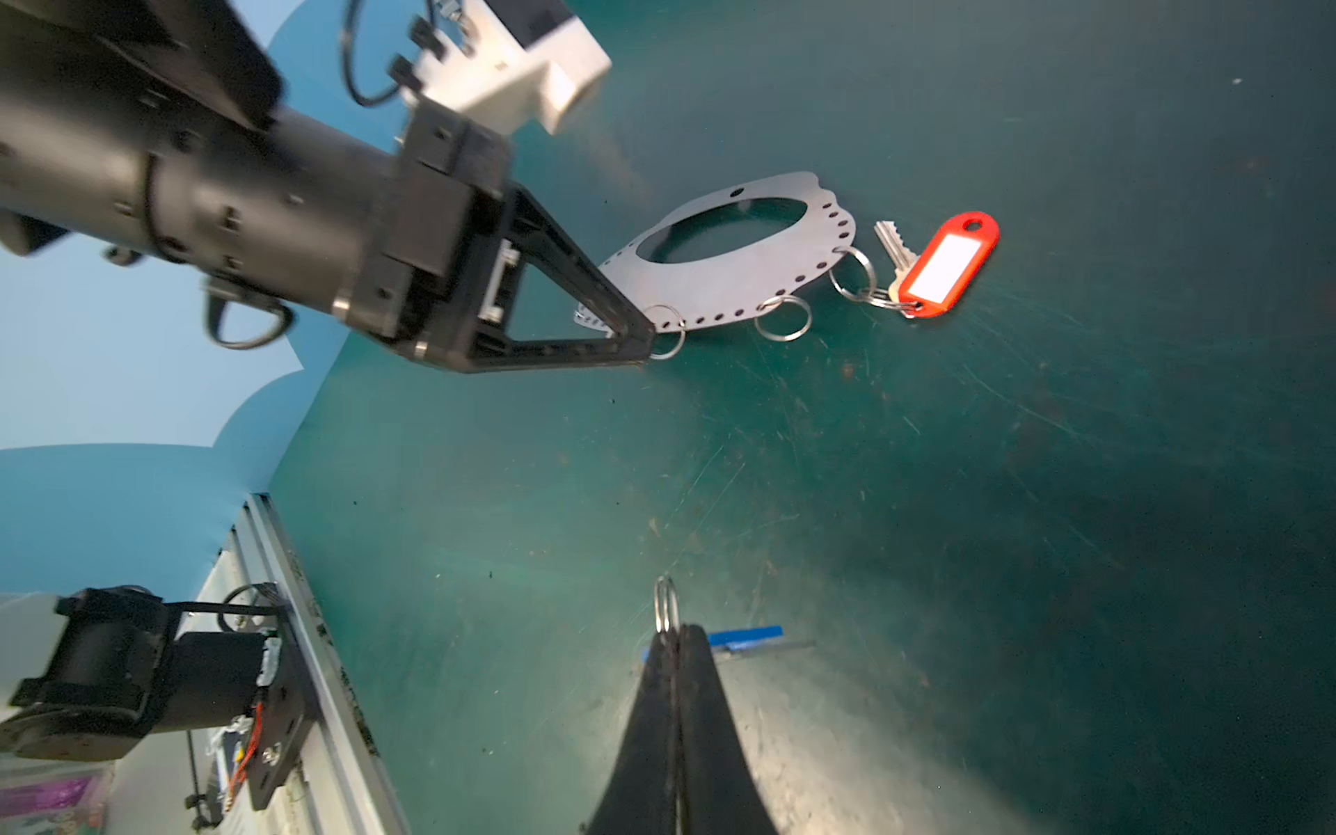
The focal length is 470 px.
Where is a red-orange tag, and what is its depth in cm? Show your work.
Location: (943, 271)
Edge pixels: (911, 316), (985, 213)
Span in pixels = √((985 - 911)² + (316 - 213)²) = 127 px
Actual span ≈ 4.9 cm
Distance from the camera = focal length × actual span / span in pixels = 470 × 4.9 / 127 = 18.1 cm
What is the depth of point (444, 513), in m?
0.341
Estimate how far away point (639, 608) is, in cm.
21.9
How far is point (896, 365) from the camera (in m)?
0.191
